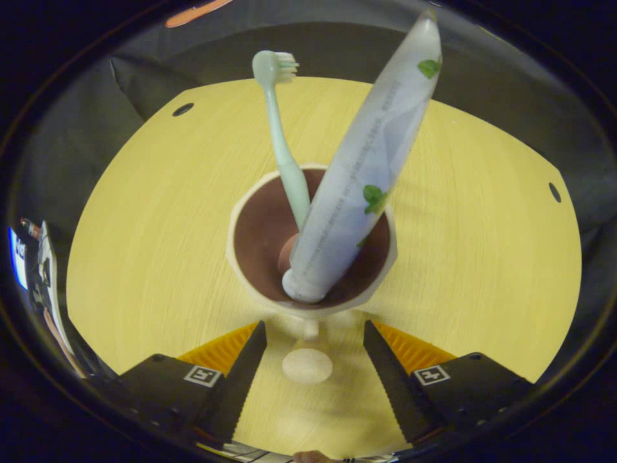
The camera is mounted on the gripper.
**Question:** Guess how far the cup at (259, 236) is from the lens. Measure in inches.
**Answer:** Approximately 4.8 in

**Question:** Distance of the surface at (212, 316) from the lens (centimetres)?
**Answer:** Approximately 16.0 cm

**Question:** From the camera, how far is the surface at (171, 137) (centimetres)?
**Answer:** Approximately 27.4 cm

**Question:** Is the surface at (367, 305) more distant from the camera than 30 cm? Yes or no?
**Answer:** No

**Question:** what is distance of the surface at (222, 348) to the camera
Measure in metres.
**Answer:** Approximately 0.095 m

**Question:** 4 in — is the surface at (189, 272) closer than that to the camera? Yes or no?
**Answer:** No

